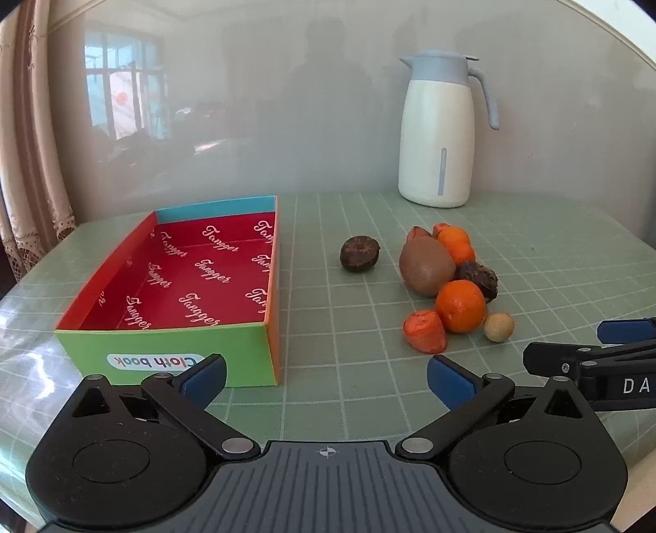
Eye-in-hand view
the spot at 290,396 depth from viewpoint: 19.1 cm
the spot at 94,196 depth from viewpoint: 53.9 cm
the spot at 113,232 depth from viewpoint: 44.9 cm
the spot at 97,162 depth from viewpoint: 50.0 cm
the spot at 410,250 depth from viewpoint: 27.3 cm
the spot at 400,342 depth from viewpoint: 23.2 cm
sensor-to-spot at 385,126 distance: 51.9 cm
